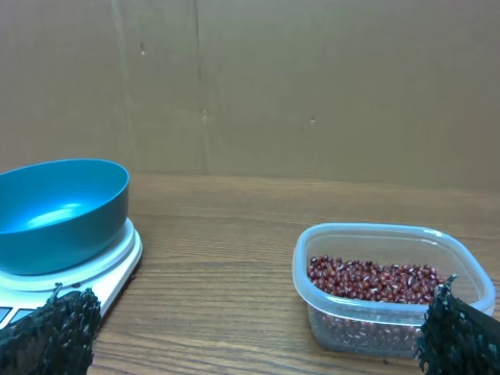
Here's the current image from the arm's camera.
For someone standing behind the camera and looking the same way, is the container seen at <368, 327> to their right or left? right
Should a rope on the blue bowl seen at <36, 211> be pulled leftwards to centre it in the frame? no
